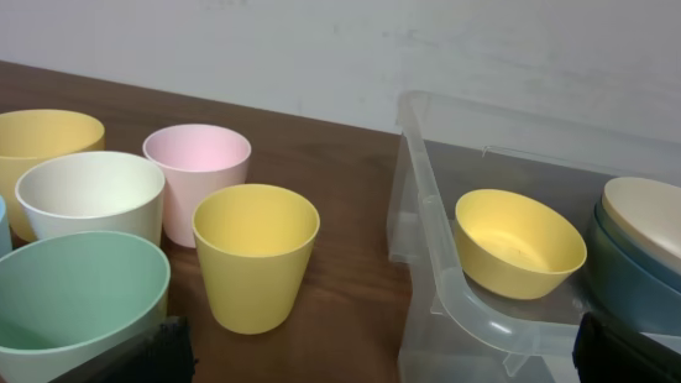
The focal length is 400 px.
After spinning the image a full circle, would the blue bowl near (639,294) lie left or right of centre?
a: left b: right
b
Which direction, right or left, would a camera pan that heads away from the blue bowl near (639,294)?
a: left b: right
a
